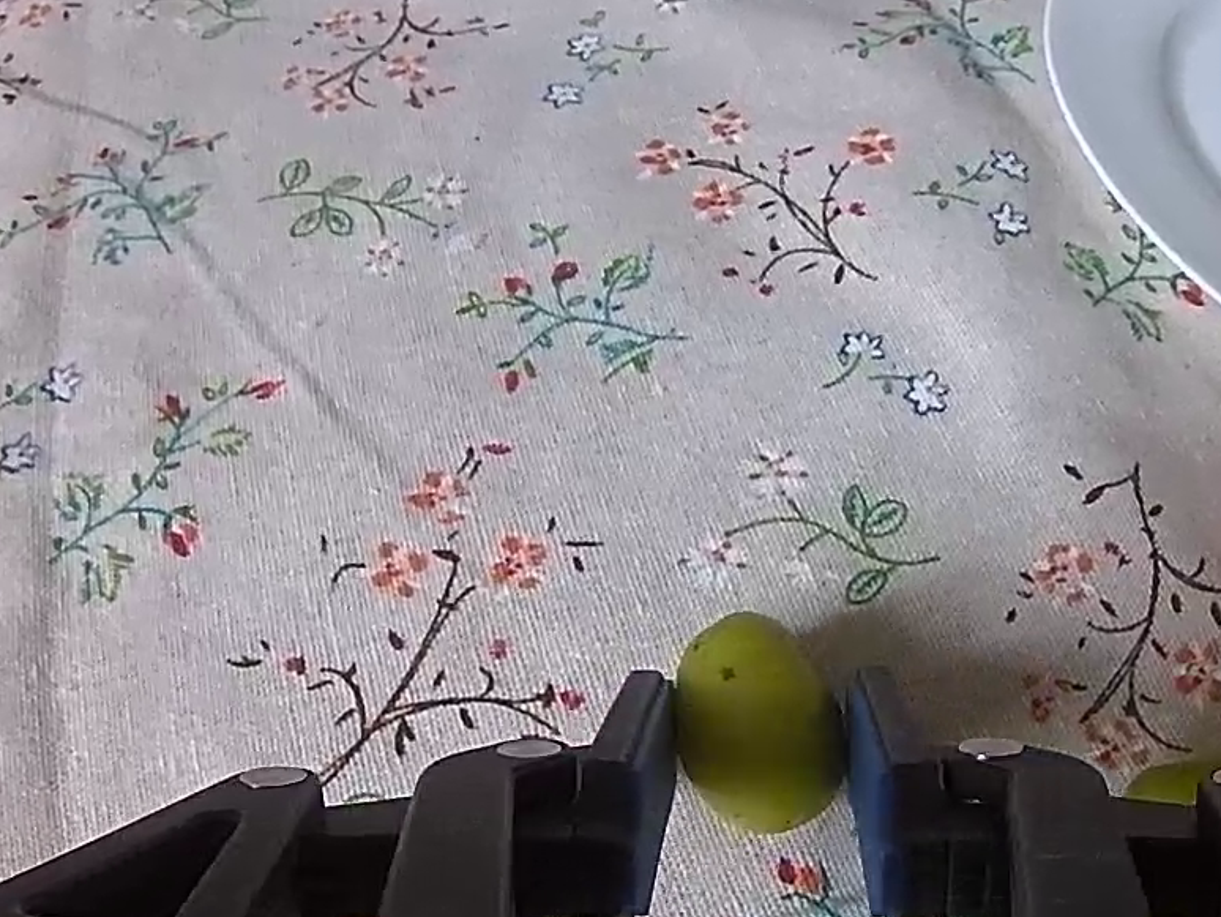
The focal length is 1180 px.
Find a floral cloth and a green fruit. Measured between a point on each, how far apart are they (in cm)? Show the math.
Floral cloth: pixel (387, 303), depth ≈ 22.1 cm
Green fruit: pixel (764, 745), depth ≈ 14.2 cm
Gap in the image plane ≈ 9.7 cm
Depth gap = 22.1 - 14.2 = 7.9 cm
Straight-line distance = √(gap in the image plane² + depth gap²) = √(9.7² + 7.9²) = 12.5 cm
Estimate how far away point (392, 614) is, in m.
0.182
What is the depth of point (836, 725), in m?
0.147
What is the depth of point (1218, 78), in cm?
27.5
